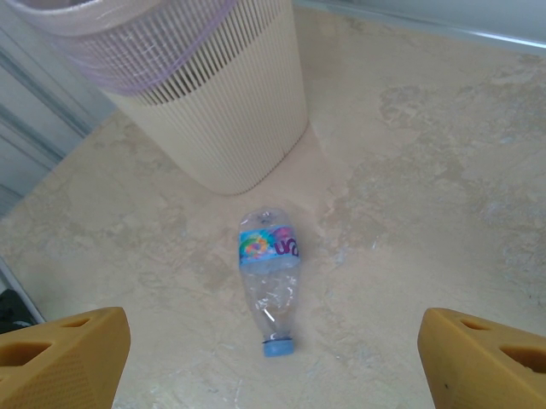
which is nearer, the point at (172,244) or the point at (118,181) -> The point at (172,244)
What is the distance between the camera and the point at (194,95)? -> 12.8 inches
Say which is more distant from the camera: the point at (268,54) or the point at (531,109). -> The point at (531,109)
Which of the point at (523,259) and the point at (172,182) is at the greater distance from the camera? -> The point at (172,182)
How much is the distance from the point at (118,181) to the point at (172,244)? -> 7.1 inches
